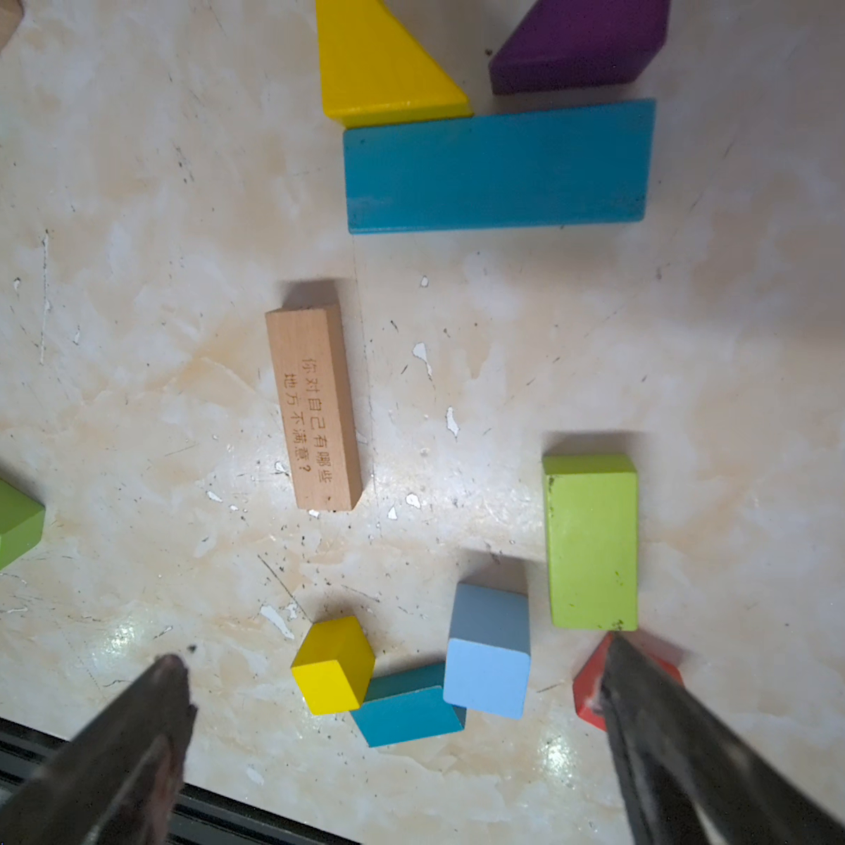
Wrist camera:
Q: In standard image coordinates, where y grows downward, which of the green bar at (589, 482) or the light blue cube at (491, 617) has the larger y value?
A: The light blue cube
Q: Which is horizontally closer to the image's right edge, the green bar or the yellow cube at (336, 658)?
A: The green bar
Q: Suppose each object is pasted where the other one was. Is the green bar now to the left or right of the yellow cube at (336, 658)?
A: Left
